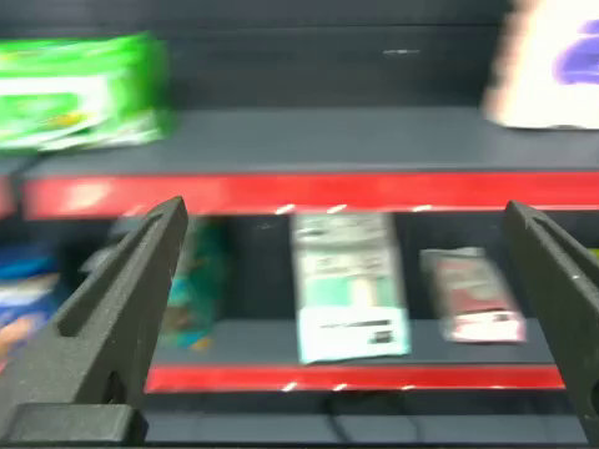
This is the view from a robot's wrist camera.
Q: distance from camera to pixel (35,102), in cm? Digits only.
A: 42.8
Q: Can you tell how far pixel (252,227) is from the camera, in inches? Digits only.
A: 35.7
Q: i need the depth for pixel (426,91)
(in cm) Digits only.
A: 54.0
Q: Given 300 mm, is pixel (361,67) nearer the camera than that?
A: No.
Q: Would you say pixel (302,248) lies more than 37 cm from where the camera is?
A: Yes.
